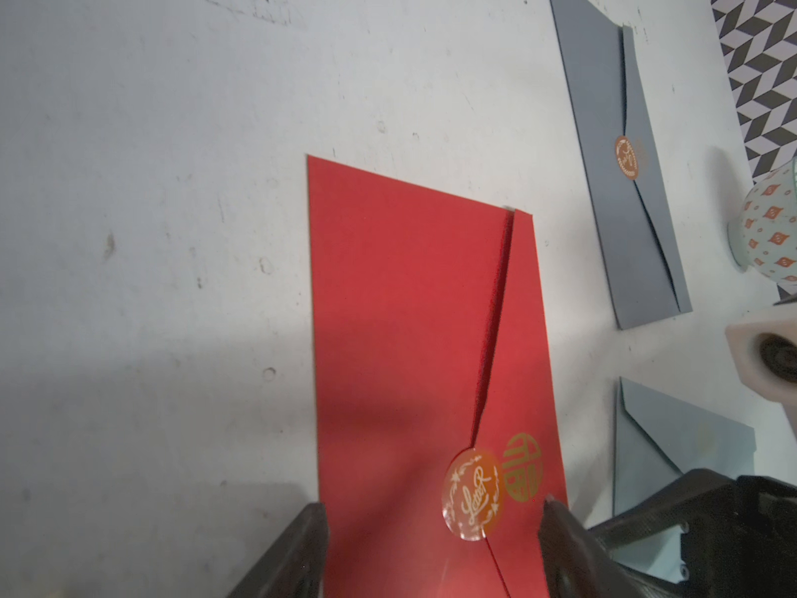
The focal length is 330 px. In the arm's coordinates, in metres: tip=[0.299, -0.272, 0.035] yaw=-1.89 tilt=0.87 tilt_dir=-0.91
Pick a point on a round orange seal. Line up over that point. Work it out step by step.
Round orange seal: pixel (472, 482)
Spot straight below the gripper: (381, 492)
Offset right in the picture ≈ 0.040 m
Offset up in the picture ≈ -0.001 m
Picture right, in the arm's axes = (cos(yaw), sin(yaw)) = (cos(-1.89), sin(-1.89)) = (-0.314, -0.949)
Picture up, in the arm's axes = (-sin(yaw), cos(yaw)) = (0.949, -0.314)
Move = offset right × picture right + offset up × picture up = 0.040 × (-0.314, -0.949) + (-0.001) × (0.949, -0.314) = (-0.014, -0.038) m
Target = tip + move = (0.299, -0.272) + (-0.014, -0.038) = (0.285, -0.310) m
Distance to move = √((-0.014)² + (-0.038)²) = 0.040 m
Lined up to begin with (within 0.02 m)? 0.040 ≥ 0.02, so no
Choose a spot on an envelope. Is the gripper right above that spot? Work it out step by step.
Envelope: pixel (433, 362)
Spot straight below the gripper: (381, 492)
Offset right in the picture ≈ 0.021 m
Offset up in the picture ≈ 0.042 m
Picture right, in the arm's axes = (cos(yaw), sin(yaw)) = (cos(-1.89), sin(-1.89)) = (-0.314, -0.949)
Picture up, in the arm's axes = (-sin(yaw), cos(yaw)) = (0.949, -0.314)
Move = offset right × picture right + offset up × picture up = 0.021 × (-0.314, -0.949) + 0.042 × (0.949, -0.314) = (0.033, -0.033) m
Target = tip + move = (0.299, -0.272) + (0.033, -0.033) = (0.332, -0.305) m
Distance to move = √(0.033² + (-0.033)²) = 0.047 m
Lined up (within 0.02 m)? 0.047 ≥ 0.02, so no
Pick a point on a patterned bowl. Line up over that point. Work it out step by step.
Patterned bowl: pixel (778, 231)
Spot straight below the gripper: (381, 492)
Offset right in the picture ≈ 0.371 m
Offset up in the picture ≈ 0.170 m
Picture right, in the arm's axes = (cos(yaw), sin(yaw)) = (cos(-1.89), sin(-1.89)) = (-0.314, -0.949)
Picture up, in the arm's axes = (-sin(yaw), cos(yaw)) = (0.949, -0.314)
Move = offset right × picture right + offset up × picture up = 0.371 × (-0.314, -0.949) + 0.170 × (0.949, -0.314) = (0.045, -0.405) m
Target = tip + move = (0.299, -0.272) + (0.045, -0.405) = (0.344, -0.677) m
Distance to move = √(0.045² + (-0.405)²) = 0.407 m
Lined up to begin with (within 0.02 m)? 0.407 ≥ 0.02, so no
